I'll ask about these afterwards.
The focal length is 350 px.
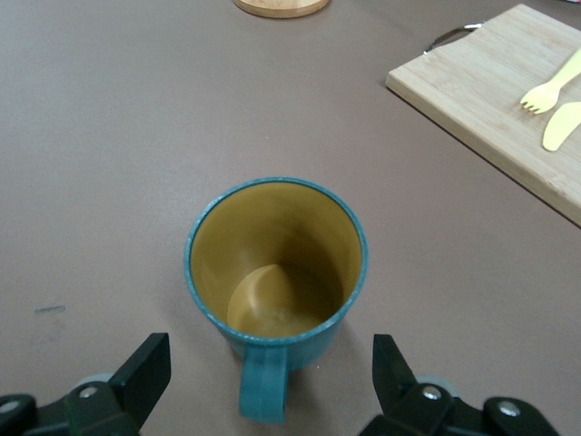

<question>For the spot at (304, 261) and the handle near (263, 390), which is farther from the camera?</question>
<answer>spot at (304, 261)</answer>
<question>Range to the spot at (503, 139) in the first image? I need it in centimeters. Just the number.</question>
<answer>31.2</answer>
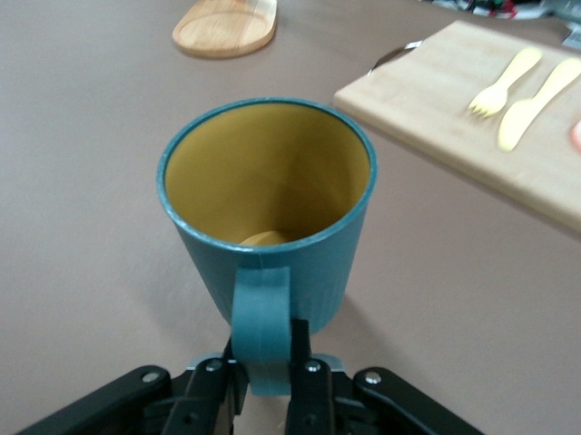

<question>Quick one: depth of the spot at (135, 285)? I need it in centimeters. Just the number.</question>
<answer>24.0</answer>
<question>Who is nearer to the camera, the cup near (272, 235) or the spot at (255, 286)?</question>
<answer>spot at (255, 286)</answer>
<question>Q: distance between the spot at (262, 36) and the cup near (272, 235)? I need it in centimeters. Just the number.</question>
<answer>35.5</answer>
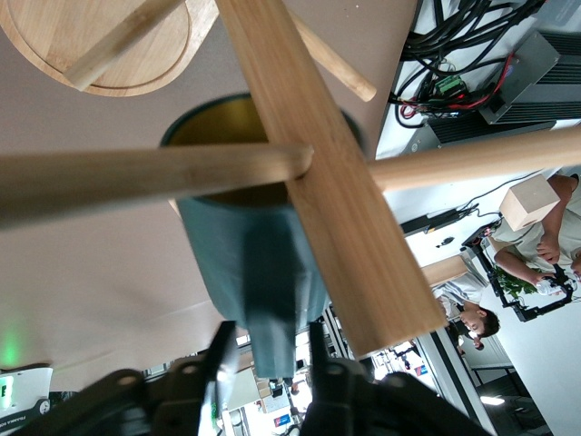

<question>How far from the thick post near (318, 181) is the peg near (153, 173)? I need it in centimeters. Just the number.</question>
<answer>4.6</answer>
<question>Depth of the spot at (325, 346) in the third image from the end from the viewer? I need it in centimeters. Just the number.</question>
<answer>20.0</answer>
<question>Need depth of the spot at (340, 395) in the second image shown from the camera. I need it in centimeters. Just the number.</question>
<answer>11.0</answer>
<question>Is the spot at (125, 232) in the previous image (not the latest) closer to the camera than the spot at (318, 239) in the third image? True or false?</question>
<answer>False.</answer>
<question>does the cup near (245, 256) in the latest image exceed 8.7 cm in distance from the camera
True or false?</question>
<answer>True.</answer>
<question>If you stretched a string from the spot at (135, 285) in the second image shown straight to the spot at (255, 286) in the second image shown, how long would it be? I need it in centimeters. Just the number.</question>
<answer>16.6</answer>
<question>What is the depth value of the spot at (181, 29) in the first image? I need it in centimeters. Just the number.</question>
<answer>43.0</answer>
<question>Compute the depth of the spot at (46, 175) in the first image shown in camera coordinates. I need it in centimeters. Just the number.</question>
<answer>30.4</answer>
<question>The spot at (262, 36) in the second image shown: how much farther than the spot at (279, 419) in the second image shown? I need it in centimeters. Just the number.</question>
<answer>27.2</answer>
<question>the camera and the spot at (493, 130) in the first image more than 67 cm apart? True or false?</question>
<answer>False.</answer>
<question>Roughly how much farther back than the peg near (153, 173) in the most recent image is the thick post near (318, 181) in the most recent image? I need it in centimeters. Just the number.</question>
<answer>3.3</answer>
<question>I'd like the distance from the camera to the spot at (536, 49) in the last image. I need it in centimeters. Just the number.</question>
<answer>45.7</answer>
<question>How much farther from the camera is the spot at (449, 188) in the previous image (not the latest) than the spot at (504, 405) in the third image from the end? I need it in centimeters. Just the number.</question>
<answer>19.1</answer>
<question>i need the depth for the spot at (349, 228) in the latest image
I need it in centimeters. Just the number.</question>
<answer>9.1</answer>
